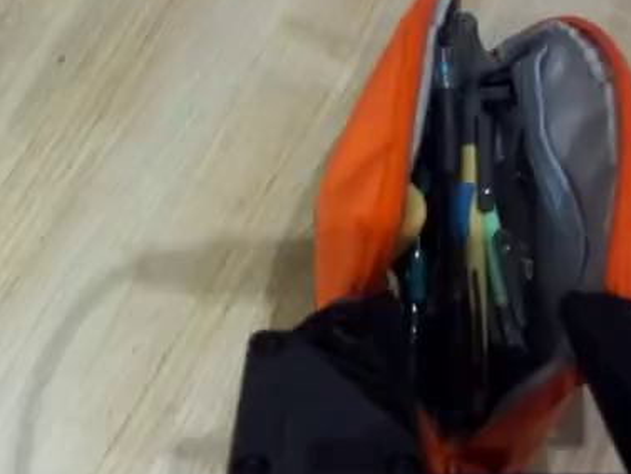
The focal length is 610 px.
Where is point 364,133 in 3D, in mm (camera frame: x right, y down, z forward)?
(17, -36, 215)

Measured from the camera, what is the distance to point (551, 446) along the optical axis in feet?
0.879

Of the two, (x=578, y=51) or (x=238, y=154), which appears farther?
(x=238, y=154)

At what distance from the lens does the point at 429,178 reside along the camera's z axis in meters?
0.249

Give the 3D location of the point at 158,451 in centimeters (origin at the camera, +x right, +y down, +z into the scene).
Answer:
(-6.9, 9.4, 26.7)

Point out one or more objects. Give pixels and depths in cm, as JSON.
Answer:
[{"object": "wooden table", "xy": [114, 206], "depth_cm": 29.2}, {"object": "orange pencil pouch", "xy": [372, 191], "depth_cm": 20.4}]

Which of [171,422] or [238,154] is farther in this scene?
[238,154]

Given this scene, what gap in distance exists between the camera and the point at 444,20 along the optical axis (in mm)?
223

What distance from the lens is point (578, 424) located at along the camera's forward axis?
0.270m

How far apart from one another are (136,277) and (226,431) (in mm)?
82

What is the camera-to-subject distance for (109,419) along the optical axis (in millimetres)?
270

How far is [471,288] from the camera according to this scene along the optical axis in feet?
0.797

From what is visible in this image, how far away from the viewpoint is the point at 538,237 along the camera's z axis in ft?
0.802

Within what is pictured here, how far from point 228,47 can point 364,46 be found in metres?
0.068

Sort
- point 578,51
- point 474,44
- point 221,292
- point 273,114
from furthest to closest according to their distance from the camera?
point 273,114 > point 221,292 > point 474,44 > point 578,51

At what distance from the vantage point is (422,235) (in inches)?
9.79

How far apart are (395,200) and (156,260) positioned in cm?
13.3

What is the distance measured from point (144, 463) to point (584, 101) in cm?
23.5
